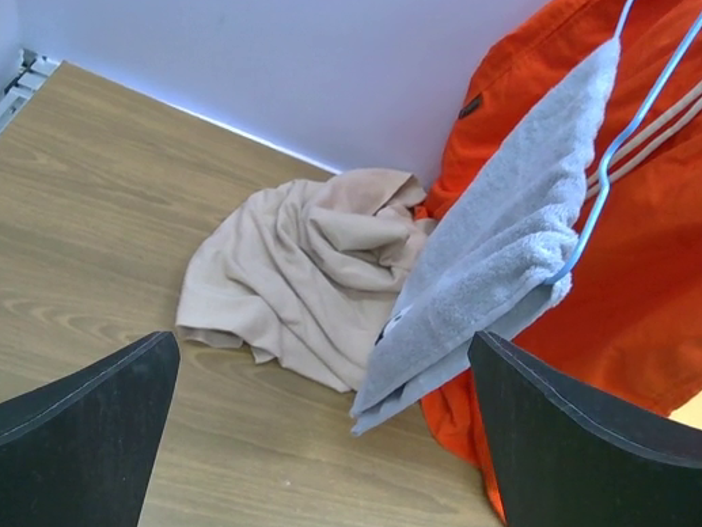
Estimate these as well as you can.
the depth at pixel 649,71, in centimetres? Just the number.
39.2

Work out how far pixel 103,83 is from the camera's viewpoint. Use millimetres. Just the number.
631

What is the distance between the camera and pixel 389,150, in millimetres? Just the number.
687

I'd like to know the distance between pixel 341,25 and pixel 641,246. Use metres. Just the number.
0.384

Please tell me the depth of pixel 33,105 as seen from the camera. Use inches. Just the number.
22.5

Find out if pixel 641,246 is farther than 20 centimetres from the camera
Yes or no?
yes

